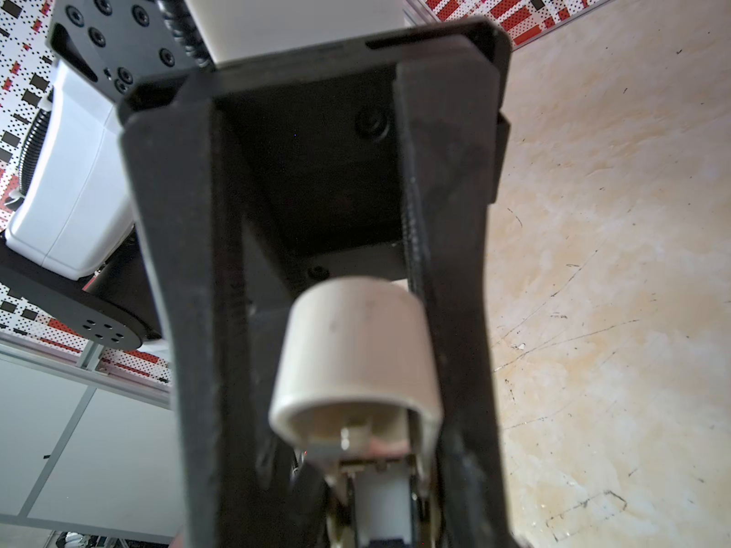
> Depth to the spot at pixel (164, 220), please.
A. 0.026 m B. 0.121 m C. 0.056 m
C
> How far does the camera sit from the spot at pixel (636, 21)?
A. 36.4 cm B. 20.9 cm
A
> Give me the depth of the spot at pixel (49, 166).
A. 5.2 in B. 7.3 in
B
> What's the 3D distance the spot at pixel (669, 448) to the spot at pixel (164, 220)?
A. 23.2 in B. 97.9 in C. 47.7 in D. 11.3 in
D
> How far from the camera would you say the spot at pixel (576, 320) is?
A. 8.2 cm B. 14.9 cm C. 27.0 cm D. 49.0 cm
C
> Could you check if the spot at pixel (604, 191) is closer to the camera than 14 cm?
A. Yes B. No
B
